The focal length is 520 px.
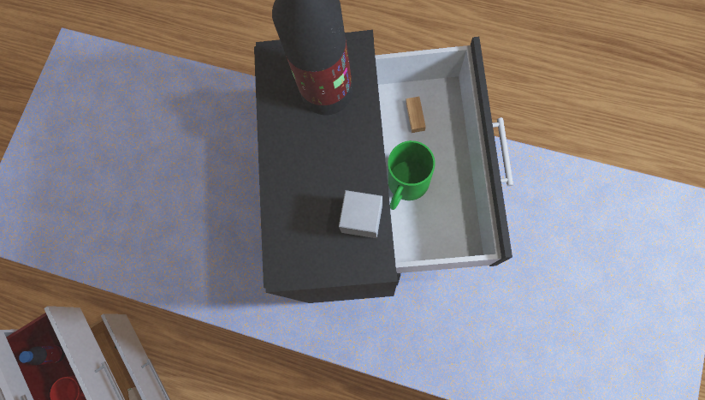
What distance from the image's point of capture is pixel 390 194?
0.98 meters

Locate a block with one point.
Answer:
(360, 214)

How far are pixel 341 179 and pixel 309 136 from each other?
9.3 centimetres

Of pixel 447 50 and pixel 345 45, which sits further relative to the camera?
pixel 447 50

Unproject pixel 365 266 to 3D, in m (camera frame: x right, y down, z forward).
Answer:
(0.021, 0.104, 0.810)

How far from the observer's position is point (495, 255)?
0.84m

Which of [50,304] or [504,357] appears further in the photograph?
[50,304]

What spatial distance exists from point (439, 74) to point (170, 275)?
811 mm

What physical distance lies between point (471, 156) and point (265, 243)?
41.6 cm

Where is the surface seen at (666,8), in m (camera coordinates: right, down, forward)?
(1.232, -0.747, 2.042)

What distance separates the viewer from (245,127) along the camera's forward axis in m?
1.38

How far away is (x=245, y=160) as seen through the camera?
1355 millimetres

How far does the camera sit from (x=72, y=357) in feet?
4.54

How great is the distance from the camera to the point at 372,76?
883mm

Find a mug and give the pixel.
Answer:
(411, 170)

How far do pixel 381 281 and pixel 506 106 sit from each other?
1395 millimetres

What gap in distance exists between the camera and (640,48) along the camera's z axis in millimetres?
2011

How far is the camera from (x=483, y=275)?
4.098 ft

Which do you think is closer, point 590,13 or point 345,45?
point 345,45
